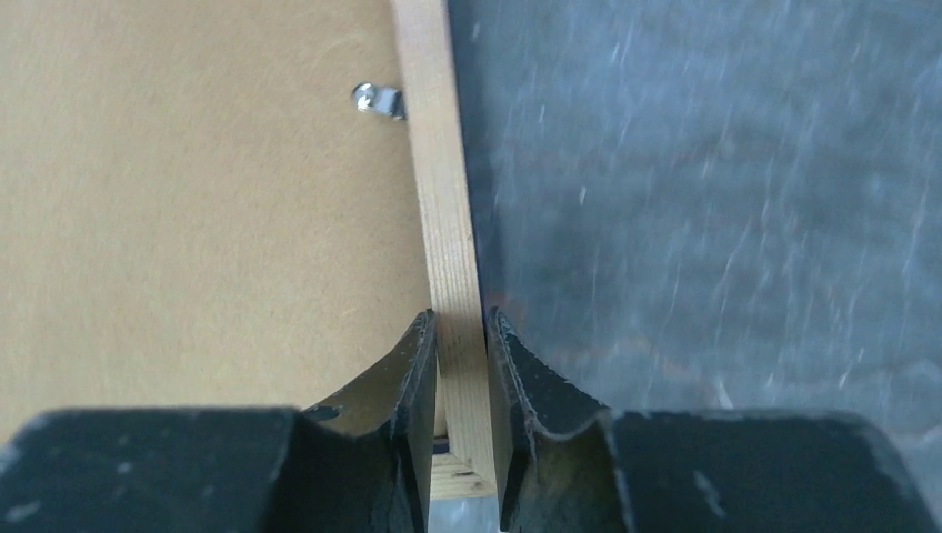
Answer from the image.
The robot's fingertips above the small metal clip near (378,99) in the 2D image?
No.
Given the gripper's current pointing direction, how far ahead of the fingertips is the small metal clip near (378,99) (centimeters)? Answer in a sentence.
Along the gripper's pointing direction, the small metal clip near (378,99) lies ahead of the fingertips by 5.6 cm.
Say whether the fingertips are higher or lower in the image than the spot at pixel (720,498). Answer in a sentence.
In the image, the fingertips appear higher than the spot at pixel (720,498).
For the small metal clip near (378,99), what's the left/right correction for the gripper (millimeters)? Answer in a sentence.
The horizontal offset in the image from the tool tip to the small metal clip near (378,99) is 27 mm to the left.
